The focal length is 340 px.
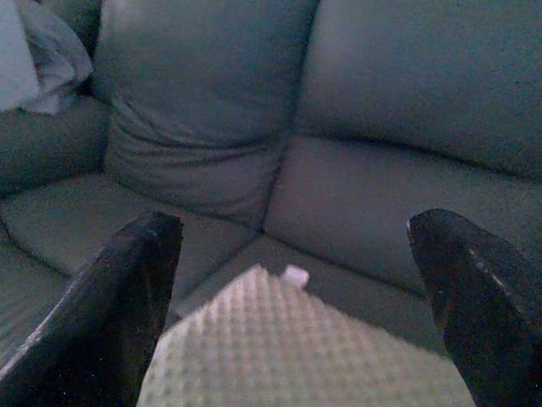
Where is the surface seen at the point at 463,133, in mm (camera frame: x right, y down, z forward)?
(322, -111, 572)

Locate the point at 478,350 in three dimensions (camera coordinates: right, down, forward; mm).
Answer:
(43, 31, 70)

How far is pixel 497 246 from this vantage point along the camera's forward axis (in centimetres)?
7.3

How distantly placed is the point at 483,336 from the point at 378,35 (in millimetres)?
626

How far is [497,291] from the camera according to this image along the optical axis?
63mm

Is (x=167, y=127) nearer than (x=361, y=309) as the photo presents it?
No

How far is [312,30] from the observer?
669mm

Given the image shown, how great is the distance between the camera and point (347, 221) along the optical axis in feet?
2.179

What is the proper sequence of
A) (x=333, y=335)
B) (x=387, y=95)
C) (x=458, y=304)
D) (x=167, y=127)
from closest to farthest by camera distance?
(x=458, y=304) → (x=333, y=335) → (x=387, y=95) → (x=167, y=127)

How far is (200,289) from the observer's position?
1.978 feet

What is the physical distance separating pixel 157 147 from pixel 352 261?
526mm

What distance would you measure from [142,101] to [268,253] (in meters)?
0.483

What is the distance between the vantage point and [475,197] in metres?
0.582

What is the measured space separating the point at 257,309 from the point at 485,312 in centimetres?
45.6

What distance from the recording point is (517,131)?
1.753 ft

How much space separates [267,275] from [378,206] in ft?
0.815

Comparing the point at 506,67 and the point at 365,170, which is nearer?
the point at 506,67

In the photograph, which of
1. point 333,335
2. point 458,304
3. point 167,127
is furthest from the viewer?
point 167,127

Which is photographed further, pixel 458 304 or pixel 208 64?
pixel 208 64

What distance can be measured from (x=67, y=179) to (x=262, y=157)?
530mm

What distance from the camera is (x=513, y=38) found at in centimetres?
50.5

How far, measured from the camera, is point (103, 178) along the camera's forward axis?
0.913m

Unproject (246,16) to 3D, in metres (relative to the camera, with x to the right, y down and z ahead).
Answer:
(-0.049, -0.365, 0.680)
